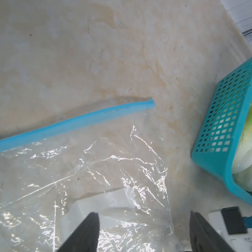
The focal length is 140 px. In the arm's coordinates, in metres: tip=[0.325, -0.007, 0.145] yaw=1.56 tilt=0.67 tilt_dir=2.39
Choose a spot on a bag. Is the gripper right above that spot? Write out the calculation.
Bag: at (63, 165)
Where the gripper would land: (98, 173)
Gap right in the image ≈ -0.045 m
Gap up in the image ≈ 0.015 m
Image right, in the arm's axes = (cos(yaw), sin(yaw)) = (cos(1.56), sin(1.56)) = (0.011, 1.000)
Image up, in the arm's axes = (-sin(yaw), cos(yaw)) = (-1.000, 0.011)
Move = gap right × image right + gap up × image up = -0.045 × (0.011, 1.000) + 0.015 × (-1.000, 0.011) = (-0.015, -0.045) m
Goal = tip + move = (0.325, -0.007) + (-0.015, -0.045) = (0.310, -0.052) m
Distance to move = √((-0.015)² + (-0.045)²) = 0.047 m
Lined up (within 0.02 m)? 0.047 ≥ 0.02, so no
